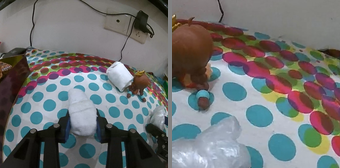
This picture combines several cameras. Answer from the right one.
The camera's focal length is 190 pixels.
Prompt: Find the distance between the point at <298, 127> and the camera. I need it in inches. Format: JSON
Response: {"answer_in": 6.4}

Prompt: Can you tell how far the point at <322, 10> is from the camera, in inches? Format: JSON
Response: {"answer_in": 10.3}

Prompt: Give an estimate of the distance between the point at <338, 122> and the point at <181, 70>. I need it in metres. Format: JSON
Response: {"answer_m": 0.160}

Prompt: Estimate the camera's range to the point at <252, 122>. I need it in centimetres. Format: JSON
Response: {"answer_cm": 15.5}

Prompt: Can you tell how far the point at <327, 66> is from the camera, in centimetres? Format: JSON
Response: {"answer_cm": 26.3}

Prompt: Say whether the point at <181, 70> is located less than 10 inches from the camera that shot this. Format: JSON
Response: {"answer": true}

